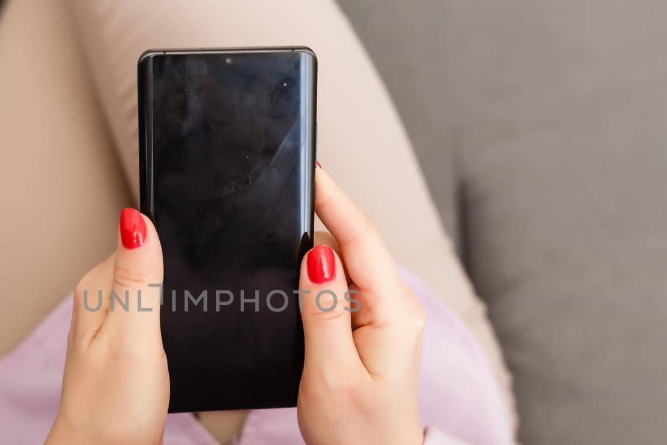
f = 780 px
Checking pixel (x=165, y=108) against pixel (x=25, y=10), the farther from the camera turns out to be pixel (x=25, y=10).
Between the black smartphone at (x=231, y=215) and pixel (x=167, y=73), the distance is 0.064 m.
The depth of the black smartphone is 0.335 m.
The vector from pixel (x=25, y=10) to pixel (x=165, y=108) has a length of 0.217 m.
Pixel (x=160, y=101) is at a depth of 0.321 m.
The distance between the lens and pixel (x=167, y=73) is 0.318 m.
